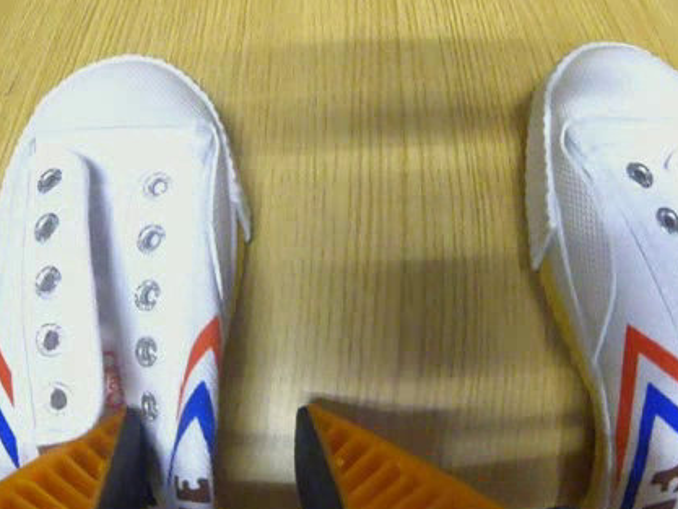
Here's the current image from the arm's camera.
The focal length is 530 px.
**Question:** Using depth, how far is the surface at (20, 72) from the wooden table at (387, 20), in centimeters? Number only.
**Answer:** 18.3

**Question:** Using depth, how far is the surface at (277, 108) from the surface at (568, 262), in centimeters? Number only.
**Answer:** 12.9

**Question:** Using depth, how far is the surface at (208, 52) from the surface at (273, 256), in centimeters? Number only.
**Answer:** 11.3

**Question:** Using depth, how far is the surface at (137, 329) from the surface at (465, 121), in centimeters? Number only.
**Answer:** 14.9

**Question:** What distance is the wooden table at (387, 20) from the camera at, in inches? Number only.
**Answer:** 8.7

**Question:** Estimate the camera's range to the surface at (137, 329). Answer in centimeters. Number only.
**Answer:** 14.5

